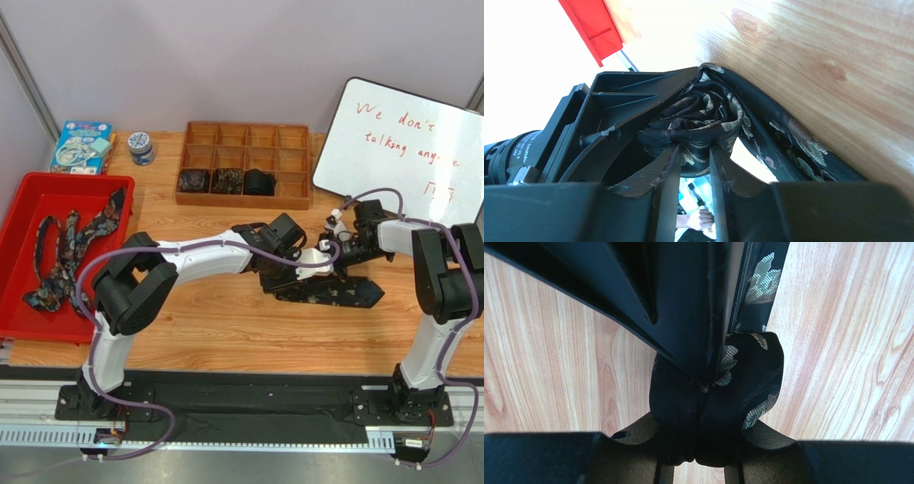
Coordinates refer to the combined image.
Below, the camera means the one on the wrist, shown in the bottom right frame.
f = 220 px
Could you estimate how far the coil at pixel column 742, row 388 is from the fingertips of the gripper? (in centimetres) Number only.
=> 6.4
